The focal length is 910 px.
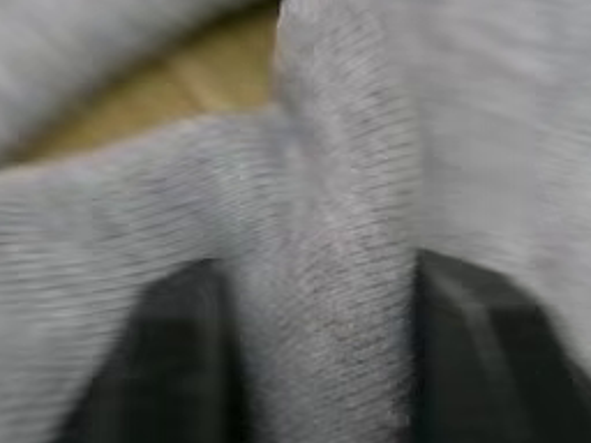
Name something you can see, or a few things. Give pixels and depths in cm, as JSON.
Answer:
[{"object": "grey sock", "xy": [587, 220], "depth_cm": 11.6}]

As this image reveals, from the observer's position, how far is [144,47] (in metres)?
0.117

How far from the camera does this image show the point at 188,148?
0.341 ft

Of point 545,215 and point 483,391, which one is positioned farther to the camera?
point 545,215

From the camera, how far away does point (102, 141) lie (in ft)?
0.374

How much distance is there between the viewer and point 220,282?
0.300 feet

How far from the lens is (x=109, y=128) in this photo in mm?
115

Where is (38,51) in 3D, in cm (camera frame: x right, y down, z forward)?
(-3.2, -2.1, 11.0)

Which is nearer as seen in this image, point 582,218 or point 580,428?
point 580,428

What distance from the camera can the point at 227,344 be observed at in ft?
0.268

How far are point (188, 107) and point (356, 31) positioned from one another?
0.025 m

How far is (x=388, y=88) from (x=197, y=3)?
33 millimetres

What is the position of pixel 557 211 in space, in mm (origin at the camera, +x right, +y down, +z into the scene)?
(33, -1, 115)

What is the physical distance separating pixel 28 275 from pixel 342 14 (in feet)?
0.153

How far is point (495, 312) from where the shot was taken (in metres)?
0.081

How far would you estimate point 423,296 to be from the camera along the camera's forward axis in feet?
0.286
